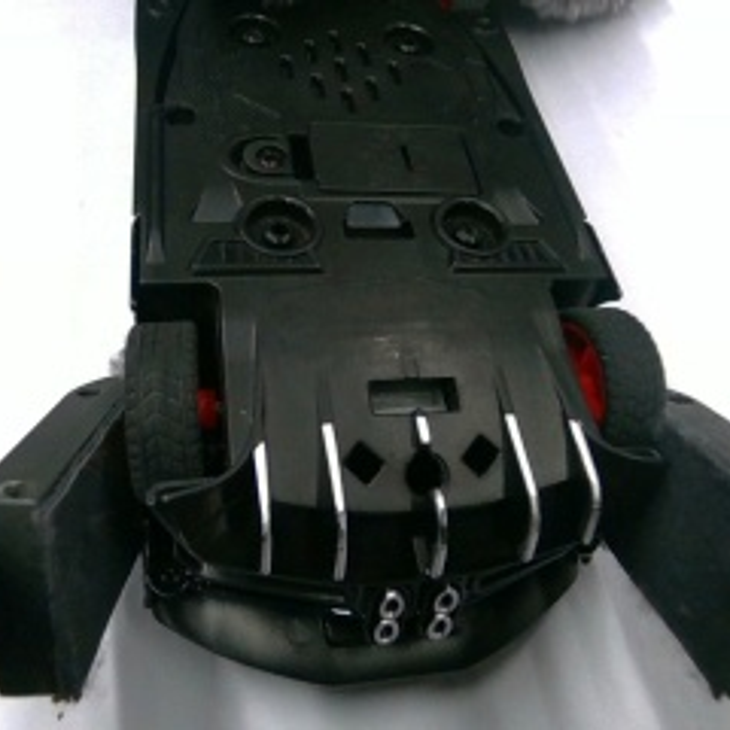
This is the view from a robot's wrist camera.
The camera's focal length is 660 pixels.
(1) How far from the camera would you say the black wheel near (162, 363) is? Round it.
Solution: about 0.08m
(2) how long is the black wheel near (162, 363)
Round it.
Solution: about 0.02m
